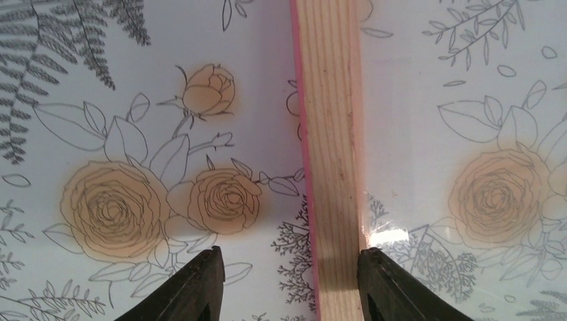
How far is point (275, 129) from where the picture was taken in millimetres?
103

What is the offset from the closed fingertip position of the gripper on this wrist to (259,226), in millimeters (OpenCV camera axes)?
(-11, -9, 15)

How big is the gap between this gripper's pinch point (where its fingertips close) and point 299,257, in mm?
20

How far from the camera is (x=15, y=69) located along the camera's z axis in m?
0.096

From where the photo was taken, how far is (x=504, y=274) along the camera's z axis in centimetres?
11.9

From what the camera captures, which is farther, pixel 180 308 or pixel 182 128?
pixel 182 128

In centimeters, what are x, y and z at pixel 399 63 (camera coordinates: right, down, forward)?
(4.0, -3.3, 10.0)

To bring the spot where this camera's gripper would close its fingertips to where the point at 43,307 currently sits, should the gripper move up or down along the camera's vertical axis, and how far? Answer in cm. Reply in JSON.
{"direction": "down", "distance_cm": 2.5}

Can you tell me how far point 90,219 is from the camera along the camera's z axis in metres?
0.108

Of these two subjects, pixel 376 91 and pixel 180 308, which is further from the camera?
pixel 376 91

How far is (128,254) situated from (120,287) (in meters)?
0.015

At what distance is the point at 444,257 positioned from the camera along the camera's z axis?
0.116m

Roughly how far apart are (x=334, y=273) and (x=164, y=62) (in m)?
0.094

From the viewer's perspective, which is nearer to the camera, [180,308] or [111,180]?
[180,308]

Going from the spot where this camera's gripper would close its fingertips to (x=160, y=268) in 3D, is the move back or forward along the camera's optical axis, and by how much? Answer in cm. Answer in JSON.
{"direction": "forward", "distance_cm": 1.8}

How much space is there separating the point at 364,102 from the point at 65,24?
103 millimetres

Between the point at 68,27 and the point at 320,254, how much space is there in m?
0.114

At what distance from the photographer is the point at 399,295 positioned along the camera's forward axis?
2.42 inches

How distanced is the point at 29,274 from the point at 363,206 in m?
0.132

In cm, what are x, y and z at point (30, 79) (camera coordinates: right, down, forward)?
(-8.6, -2.7, 9.7)

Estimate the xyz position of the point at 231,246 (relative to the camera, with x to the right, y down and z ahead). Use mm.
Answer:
(-21, 34, 112)

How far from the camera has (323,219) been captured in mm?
100

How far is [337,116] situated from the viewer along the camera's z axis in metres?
0.094

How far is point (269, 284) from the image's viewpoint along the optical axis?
0.381 feet

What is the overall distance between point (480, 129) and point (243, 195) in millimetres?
91
